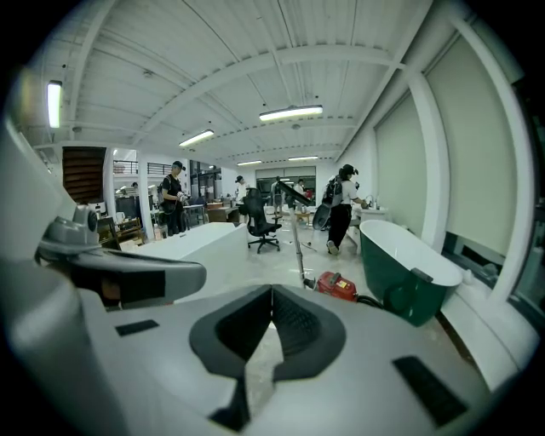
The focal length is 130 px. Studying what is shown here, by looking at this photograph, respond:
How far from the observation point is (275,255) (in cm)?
215.3

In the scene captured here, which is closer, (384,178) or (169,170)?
(384,178)

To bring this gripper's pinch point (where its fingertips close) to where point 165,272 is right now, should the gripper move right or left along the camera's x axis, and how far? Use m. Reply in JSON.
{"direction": "left", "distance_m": 0.070}

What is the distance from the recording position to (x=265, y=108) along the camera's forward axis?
7.251 ft

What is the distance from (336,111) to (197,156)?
16.237 feet

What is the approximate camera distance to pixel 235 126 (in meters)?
2.863

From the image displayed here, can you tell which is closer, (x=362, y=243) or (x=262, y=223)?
(x=362, y=243)

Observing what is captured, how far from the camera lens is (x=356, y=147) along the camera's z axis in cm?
301.5

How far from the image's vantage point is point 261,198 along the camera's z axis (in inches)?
82.60

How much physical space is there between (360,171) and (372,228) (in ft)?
7.288

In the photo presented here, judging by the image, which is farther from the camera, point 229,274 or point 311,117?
point 311,117

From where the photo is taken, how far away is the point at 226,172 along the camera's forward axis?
4.807m

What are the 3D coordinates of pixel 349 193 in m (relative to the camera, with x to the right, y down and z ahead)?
(1.177, -0.400, 1.814)

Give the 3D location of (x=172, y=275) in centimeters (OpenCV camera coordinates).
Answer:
(-7.5, 4.2, 7.6)

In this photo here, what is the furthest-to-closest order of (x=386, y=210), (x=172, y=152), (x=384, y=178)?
(x=172, y=152)
(x=384, y=178)
(x=386, y=210)

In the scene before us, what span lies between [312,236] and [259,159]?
3949 mm

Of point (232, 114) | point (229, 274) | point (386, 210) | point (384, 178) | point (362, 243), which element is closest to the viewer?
point (362, 243)

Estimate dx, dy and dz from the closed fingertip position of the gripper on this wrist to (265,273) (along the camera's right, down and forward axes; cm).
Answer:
(-10.6, 66.4, 151.3)

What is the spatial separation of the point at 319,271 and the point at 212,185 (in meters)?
4.908

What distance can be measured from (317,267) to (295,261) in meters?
0.364

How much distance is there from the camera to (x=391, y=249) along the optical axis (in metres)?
1.166

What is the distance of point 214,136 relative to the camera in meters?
3.282

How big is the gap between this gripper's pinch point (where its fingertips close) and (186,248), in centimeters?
130.0

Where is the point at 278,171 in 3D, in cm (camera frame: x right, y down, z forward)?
(20.2, -191.6, 496.5)

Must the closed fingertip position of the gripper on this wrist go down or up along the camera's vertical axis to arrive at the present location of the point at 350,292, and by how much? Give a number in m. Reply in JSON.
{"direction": "down", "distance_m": 0.418}

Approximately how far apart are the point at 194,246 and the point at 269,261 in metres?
1.152

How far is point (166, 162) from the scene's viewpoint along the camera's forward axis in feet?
13.996
